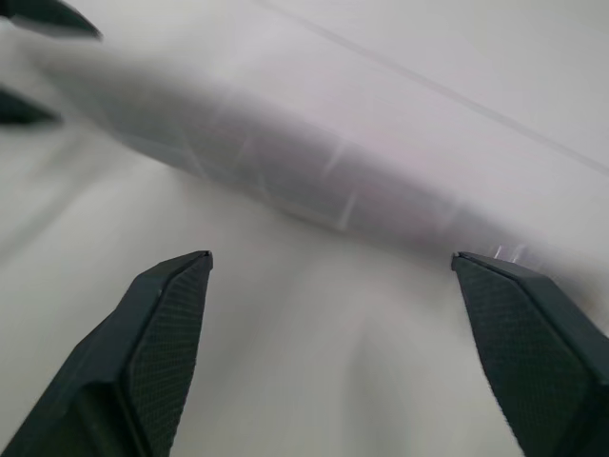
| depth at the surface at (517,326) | 2.8 inches |
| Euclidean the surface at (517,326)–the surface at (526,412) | 0.6 inches |
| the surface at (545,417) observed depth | 2.5 inches |
